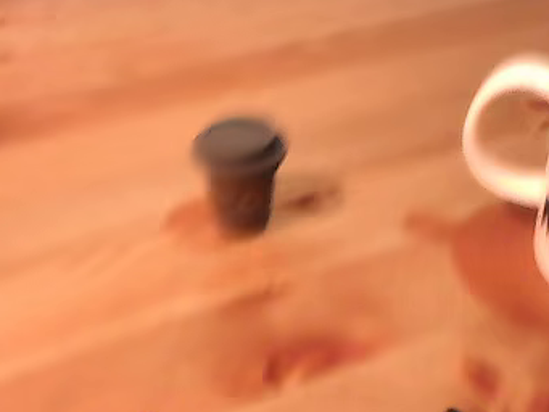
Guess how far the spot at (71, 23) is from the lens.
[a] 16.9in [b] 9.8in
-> a
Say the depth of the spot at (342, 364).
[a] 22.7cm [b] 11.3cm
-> a
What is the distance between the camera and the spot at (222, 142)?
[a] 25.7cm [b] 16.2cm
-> a
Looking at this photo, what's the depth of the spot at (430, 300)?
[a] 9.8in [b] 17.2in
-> a
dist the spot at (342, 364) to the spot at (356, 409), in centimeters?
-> 1.8cm
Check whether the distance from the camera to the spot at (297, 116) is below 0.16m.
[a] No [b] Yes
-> a
